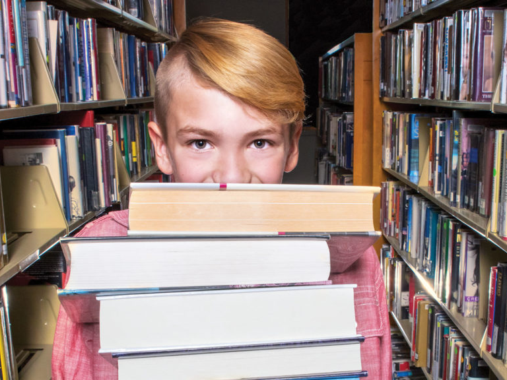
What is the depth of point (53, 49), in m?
1.634
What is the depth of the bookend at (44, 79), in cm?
149.1
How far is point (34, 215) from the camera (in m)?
1.558
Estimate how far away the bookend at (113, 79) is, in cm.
225.2
